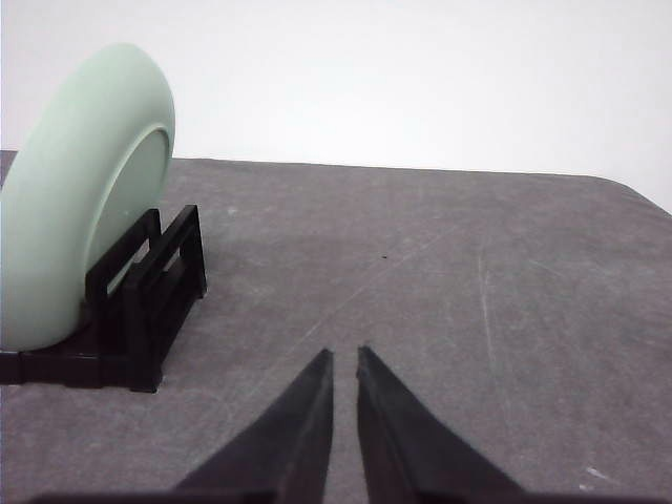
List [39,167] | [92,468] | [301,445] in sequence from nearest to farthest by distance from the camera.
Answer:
[301,445], [39,167], [92,468]

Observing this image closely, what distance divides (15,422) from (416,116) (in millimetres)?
584

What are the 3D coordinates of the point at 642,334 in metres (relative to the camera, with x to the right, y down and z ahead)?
(0.229, 0.065, 0.369)

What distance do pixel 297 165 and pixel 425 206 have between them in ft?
0.703

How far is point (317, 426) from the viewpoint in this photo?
0.089 m

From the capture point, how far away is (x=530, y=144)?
0.699 meters

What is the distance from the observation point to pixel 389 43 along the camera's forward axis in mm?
642

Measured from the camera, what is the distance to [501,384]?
311mm

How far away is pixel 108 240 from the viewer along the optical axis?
279 mm

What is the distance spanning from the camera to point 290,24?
633 mm

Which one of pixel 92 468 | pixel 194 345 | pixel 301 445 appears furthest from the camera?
pixel 194 345

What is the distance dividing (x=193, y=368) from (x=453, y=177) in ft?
1.577

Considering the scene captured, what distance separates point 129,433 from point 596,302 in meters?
0.365

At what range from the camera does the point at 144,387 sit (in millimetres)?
292

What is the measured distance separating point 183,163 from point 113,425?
476mm

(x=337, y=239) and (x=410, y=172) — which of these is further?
(x=410, y=172)

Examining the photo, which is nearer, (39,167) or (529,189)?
(39,167)

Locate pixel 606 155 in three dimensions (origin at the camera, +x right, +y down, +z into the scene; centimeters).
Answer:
(38.5, -14.0, 70.5)

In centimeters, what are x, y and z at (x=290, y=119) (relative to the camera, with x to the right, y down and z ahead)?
(-8.0, -19.1, 68.9)

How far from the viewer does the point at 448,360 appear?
33.0 centimetres

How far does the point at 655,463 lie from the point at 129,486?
0.920 ft

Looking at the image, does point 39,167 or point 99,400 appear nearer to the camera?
point 39,167

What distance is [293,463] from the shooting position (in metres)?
0.074
